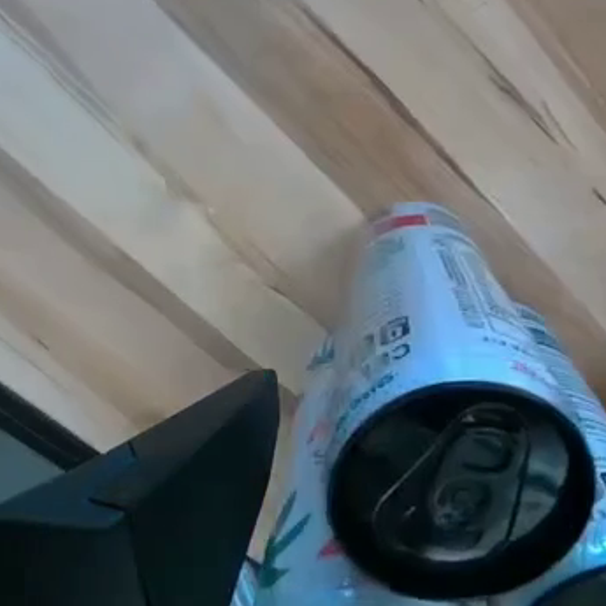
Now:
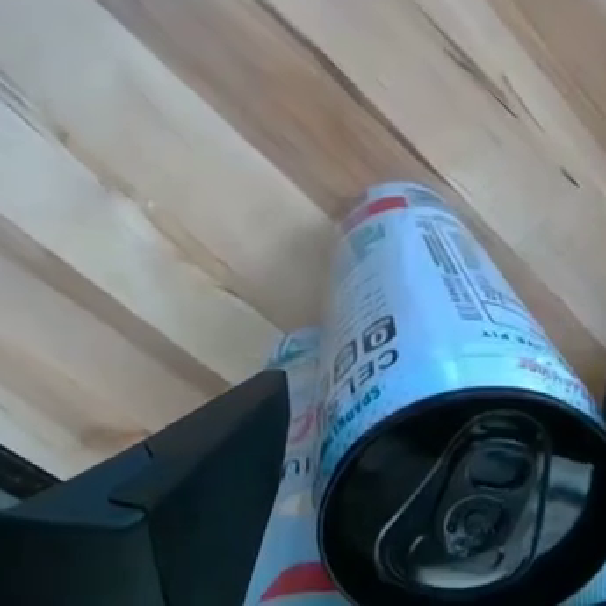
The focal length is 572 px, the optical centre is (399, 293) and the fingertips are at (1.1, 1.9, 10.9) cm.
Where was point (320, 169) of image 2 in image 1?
[368, 180]
